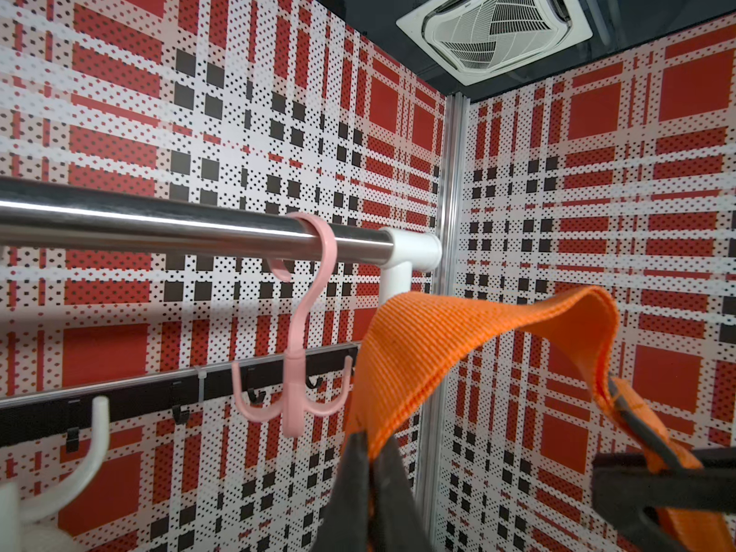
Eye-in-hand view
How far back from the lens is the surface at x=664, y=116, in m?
0.441m, roughly.
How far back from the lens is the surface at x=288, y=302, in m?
0.457m, roughly.
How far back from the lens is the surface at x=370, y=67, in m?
0.517m, roughly.
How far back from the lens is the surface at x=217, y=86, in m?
0.362m, roughly.
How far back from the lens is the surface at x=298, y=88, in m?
0.432m, roughly.
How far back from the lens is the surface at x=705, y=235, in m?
0.410m, roughly.
